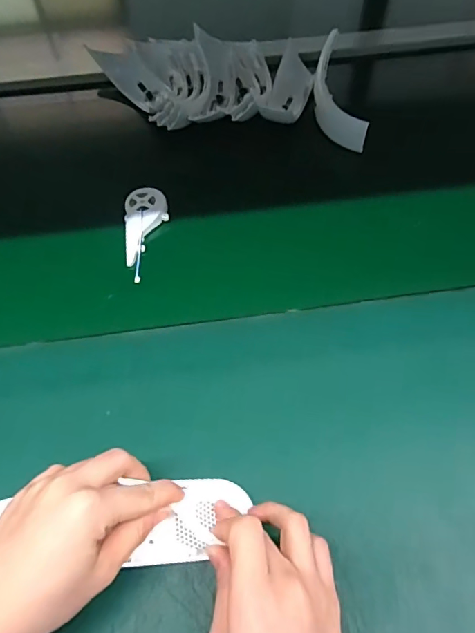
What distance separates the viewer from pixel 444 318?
1.407 feet

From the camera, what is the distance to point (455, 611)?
0.313m

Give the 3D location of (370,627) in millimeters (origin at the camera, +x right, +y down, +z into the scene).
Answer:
(88, 206, 305)

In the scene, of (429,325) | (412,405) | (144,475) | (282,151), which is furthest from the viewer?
(282,151)

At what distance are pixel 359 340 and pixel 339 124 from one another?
277 mm

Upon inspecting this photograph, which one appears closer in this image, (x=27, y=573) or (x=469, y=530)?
(x=27, y=573)

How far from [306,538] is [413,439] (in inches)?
5.25

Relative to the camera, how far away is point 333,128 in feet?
1.806

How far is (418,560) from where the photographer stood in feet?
1.067

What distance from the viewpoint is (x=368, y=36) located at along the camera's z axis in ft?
2.487

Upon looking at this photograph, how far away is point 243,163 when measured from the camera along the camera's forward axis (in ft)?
2.091

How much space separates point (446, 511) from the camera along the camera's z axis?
0.342 m

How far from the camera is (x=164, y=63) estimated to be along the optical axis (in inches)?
24.31

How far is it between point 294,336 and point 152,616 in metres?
0.240

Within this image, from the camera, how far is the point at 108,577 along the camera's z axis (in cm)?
26.5

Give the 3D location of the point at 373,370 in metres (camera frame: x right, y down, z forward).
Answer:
(0.118, 0.046, 0.399)

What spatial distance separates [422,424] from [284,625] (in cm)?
19.8

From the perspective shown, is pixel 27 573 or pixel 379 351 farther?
pixel 379 351

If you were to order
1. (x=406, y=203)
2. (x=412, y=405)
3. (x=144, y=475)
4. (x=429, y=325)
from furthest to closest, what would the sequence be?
(x=406, y=203)
(x=429, y=325)
(x=412, y=405)
(x=144, y=475)

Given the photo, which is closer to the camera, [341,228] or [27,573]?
[27,573]

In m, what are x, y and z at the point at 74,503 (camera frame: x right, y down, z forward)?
(-0.090, 0.103, 0.255)

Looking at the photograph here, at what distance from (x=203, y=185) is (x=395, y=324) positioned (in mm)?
362
